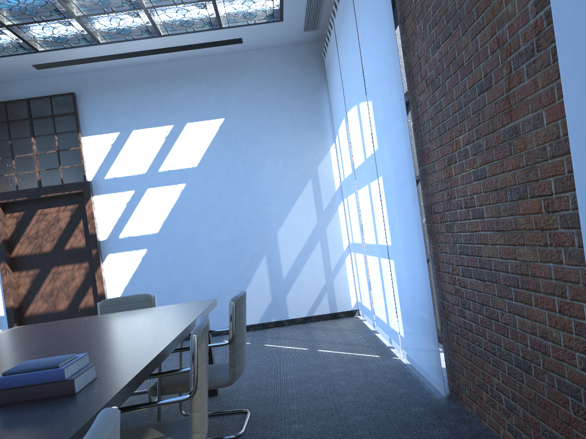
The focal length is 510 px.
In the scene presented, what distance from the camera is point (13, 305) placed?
23.4 feet

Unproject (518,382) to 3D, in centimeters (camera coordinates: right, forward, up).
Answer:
(109, 245, -69)

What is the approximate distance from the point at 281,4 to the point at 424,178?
11.8ft

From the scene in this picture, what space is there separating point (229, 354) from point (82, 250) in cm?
477

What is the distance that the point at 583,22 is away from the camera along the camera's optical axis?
148 cm

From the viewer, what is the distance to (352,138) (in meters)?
5.74

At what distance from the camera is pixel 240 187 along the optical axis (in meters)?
7.27

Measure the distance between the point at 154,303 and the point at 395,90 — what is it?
9.47ft

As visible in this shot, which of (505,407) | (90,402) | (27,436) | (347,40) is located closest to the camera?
(27,436)

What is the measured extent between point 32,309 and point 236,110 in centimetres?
408

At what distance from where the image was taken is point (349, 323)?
269 inches

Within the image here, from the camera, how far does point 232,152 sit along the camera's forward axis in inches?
286

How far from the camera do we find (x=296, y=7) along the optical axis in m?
6.11

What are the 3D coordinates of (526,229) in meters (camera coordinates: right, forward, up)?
(0.99, 2.16, 0.04)

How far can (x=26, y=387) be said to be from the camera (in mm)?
1809

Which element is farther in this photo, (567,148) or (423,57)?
(423,57)

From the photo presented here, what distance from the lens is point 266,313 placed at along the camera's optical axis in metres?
7.28

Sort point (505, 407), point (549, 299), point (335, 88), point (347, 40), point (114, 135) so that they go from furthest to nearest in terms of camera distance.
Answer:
point (114, 135) → point (335, 88) → point (347, 40) → point (505, 407) → point (549, 299)

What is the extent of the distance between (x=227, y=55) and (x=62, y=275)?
394 centimetres

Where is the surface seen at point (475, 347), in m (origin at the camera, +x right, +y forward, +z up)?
(1.07, 2.96, -0.63)

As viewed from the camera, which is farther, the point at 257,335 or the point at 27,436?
the point at 257,335

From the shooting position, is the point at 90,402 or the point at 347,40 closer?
the point at 90,402

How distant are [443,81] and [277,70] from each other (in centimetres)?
477
